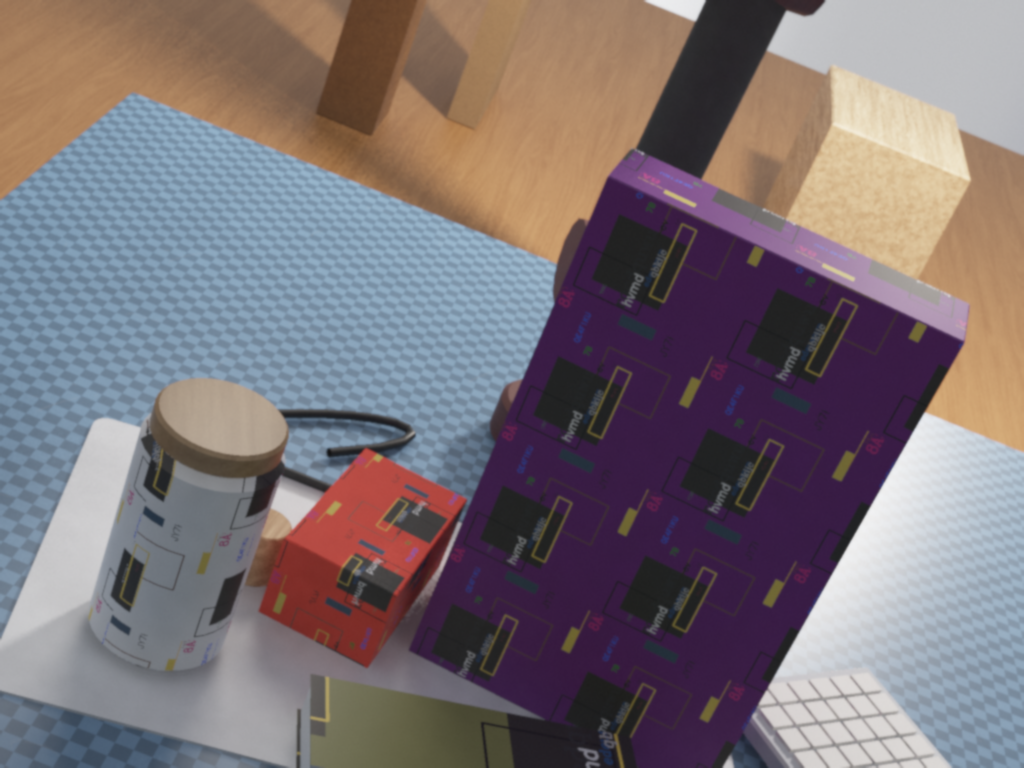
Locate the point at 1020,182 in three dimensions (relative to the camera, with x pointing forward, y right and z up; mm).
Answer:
(5088, 1561, 619)

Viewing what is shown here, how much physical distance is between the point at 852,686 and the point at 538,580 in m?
0.271

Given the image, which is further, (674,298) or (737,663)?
(737,663)

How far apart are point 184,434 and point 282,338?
41.9cm

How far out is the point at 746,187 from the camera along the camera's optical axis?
13.766 feet

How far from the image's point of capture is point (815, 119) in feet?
12.530

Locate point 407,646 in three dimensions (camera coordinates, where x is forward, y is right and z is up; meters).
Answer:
(0.996, -0.063, -0.158)

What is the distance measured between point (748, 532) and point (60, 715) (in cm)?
37.4

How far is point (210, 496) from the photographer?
2.753ft

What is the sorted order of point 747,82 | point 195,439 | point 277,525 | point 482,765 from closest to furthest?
point 195,439, point 482,765, point 277,525, point 747,82

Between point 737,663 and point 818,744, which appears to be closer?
point 737,663

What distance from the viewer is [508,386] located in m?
1.236

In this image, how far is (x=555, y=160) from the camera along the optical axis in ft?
12.776

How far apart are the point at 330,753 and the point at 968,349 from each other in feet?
10.414

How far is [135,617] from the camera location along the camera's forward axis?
2.889 feet

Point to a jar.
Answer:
[188, 523]

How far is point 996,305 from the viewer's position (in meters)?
4.113

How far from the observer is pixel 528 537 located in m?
0.935
